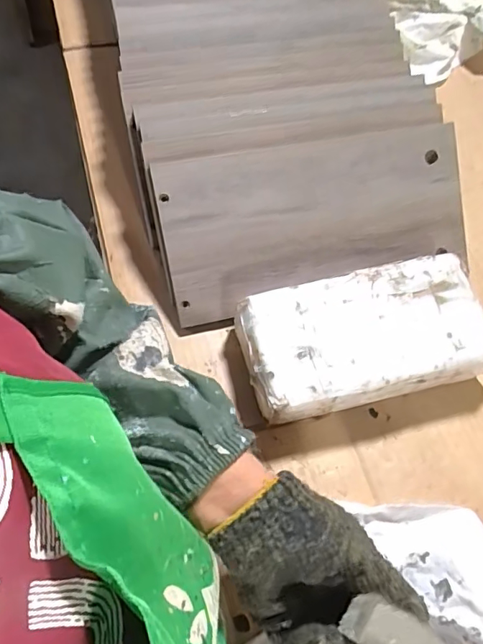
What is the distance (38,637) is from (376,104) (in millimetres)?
491

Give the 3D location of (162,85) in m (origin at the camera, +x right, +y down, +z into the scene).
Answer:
(-0.075, -0.223, 0.474)

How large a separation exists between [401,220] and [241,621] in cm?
37.4

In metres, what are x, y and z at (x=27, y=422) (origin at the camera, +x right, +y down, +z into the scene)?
(-0.080, 0.037, 0.187)

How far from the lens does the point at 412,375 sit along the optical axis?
1.331 feet

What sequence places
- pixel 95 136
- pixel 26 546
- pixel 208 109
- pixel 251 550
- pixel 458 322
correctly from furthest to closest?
pixel 95 136 → pixel 208 109 → pixel 458 322 → pixel 251 550 → pixel 26 546

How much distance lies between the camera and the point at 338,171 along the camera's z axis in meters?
0.468

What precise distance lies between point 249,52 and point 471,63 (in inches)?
13.45

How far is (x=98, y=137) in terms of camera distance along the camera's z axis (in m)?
0.565

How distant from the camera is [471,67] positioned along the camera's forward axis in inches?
25.89

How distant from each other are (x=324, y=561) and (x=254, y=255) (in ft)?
0.892

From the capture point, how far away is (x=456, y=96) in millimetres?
644

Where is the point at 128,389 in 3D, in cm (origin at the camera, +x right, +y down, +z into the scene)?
(-6.7, 4.0, 29.8)

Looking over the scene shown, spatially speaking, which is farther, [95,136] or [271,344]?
[95,136]

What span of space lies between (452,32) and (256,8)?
0.874 ft

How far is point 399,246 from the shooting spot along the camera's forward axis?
0.492 meters

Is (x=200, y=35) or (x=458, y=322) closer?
(x=458, y=322)

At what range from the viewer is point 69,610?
0.570 feet

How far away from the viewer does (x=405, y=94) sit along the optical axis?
0.497 meters

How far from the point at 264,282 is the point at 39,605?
343 millimetres

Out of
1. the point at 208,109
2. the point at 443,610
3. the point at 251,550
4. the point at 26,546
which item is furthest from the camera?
the point at 208,109

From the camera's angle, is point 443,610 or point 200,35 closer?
point 443,610

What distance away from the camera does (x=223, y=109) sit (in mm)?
470
